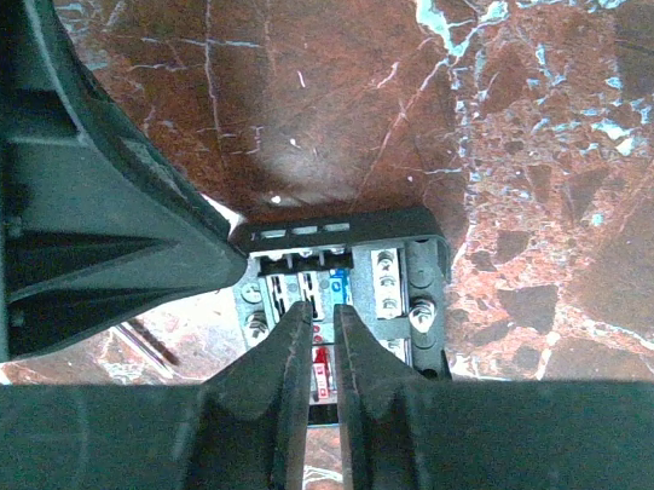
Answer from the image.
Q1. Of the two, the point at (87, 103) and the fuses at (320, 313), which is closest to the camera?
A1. It looks like the point at (87, 103) is nearer.

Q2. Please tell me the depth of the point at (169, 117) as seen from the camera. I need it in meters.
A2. Roughly 0.185 meters from the viewpoint.

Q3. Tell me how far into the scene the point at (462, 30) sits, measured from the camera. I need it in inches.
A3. Depth: 6.6 inches.

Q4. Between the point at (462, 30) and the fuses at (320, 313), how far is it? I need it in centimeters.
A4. 11.6 centimeters or so.

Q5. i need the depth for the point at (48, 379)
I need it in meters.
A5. That's 0.242 meters.

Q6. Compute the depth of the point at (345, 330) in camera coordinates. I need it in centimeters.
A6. It's 11.0 centimeters away.

